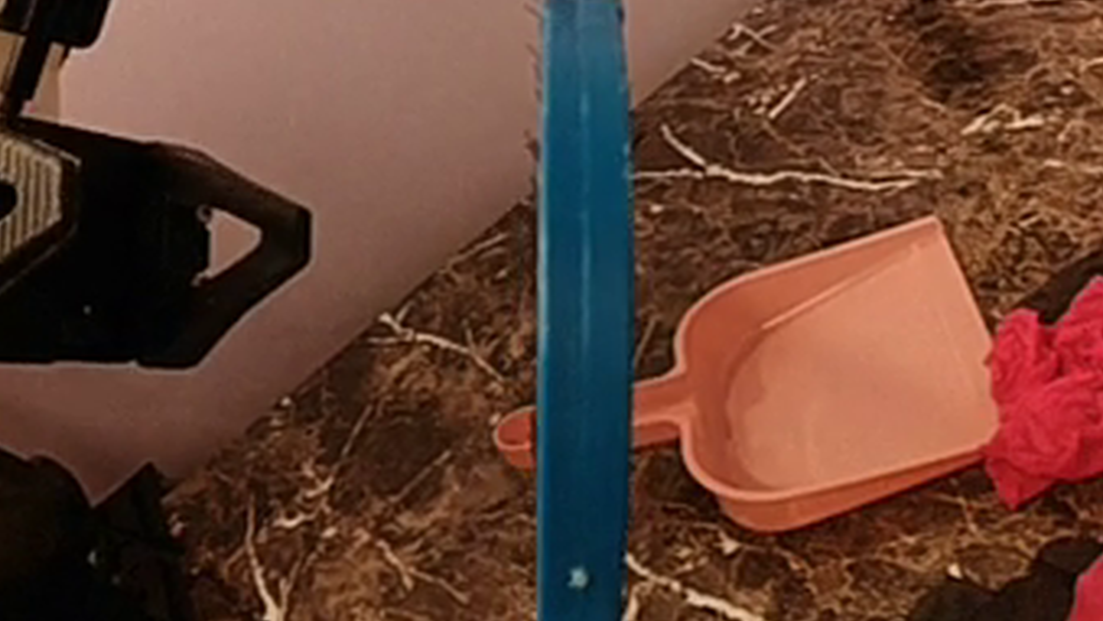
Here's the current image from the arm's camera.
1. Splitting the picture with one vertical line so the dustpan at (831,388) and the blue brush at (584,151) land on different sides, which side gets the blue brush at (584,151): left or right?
Left
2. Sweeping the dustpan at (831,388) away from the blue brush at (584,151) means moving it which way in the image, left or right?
Right
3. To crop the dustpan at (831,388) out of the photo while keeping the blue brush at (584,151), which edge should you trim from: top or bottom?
Bottom
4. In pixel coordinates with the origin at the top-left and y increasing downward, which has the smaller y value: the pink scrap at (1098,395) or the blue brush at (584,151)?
The blue brush
